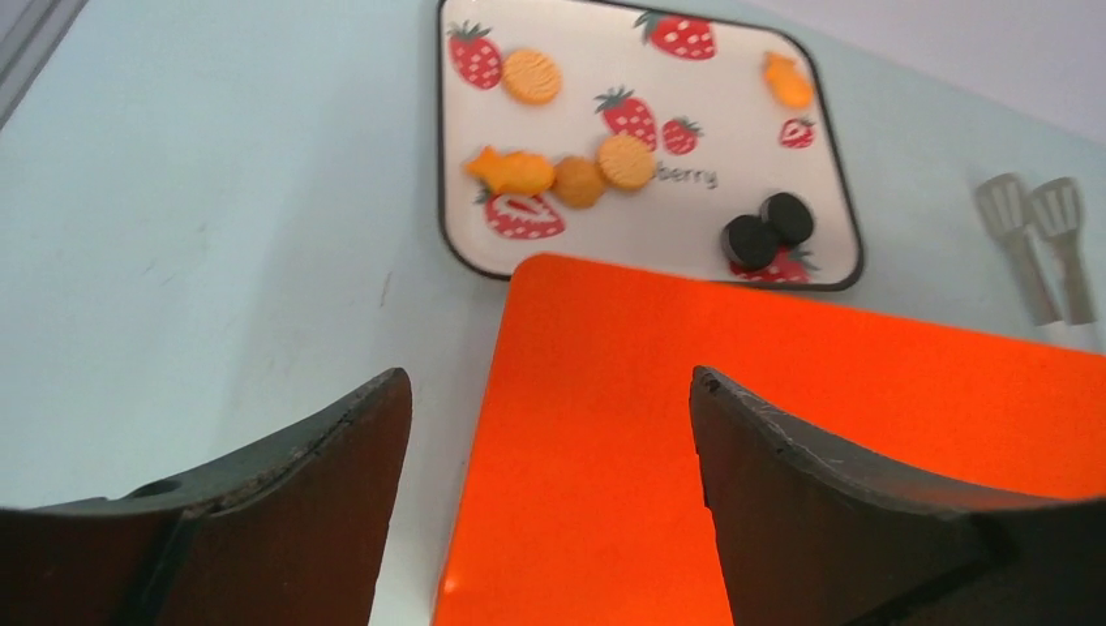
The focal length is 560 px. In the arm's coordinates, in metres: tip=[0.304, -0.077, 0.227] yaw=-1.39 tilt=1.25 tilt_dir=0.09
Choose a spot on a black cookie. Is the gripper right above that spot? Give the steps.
Black cookie: at (750, 240)
Going straight down, the gripper lands at: (506, 422)
Offset right in the picture ~ 0.216 m
Offset up in the picture ~ 0.175 m
Picture right, in the arm's axes = (cos(yaw), sin(yaw)) = (cos(-1.39), sin(-1.39)) = (0.180, -0.984)
Picture up, in the arm's axes = (-sin(yaw), cos(yaw)) = (0.984, 0.180)
Move = offset right * picture right + offset up * picture up = 0.216 * (0.180, -0.984) + 0.175 * (0.984, 0.180) = (0.211, -0.181) m
Goal = tip + move = (0.304, -0.077) + (0.211, -0.181) = (0.515, -0.258) m
Length of the move = sqrt(0.211**2 + (-0.181)**2) = 0.278 m
Lined up (within 0.02 m)? 0.278 >= 0.02, so no
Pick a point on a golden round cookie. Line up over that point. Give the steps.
Golden round cookie: at (531, 72)
Going straight down, the gripper lands at: (506, 422)
Offset right in the picture ~ 0.036 m
Offset up in the picture ~ 0.300 m
Picture right, in the arm's axes = (cos(yaw), sin(yaw)) = (cos(-1.39), sin(-1.39)) = (0.180, -0.984)
Picture up, in the arm's axes = (-sin(yaw), cos(yaw)) = (0.984, 0.180)
Move = offset right * picture right + offset up * picture up = 0.036 * (0.180, -0.984) + 0.300 * (0.984, 0.180) = (0.302, 0.019) m
Goal = tip + move = (0.304, -0.077) + (0.302, 0.019) = (0.606, -0.058) m
Length of the move = sqrt(0.302**2 + 0.019**2) = 0.303 m
Already lined up (within 0.02 m)? 0.303 >= 0.02, so no
